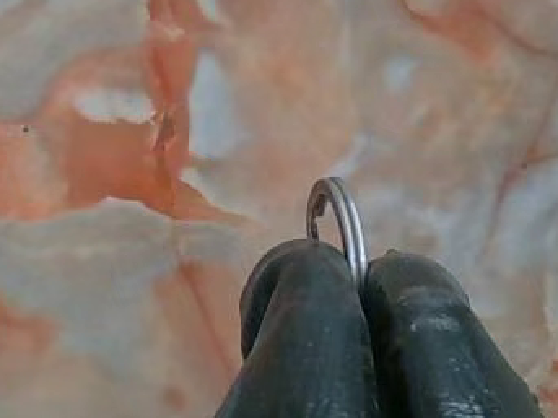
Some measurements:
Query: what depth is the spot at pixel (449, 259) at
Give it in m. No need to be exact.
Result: Looks like 0.28 meters.
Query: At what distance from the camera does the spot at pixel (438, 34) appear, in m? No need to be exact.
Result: The spot at pixel (438, 34) sits about 0.24 meters away.
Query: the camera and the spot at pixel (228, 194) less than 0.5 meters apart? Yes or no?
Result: yes
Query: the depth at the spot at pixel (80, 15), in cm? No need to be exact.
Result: About 21 centimeters from the camera.
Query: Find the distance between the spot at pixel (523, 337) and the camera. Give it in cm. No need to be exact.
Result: It's roughly 30 centimeters from the lens.
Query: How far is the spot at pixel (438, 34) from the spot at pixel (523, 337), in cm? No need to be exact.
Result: Somewhere around 15 centimeters.
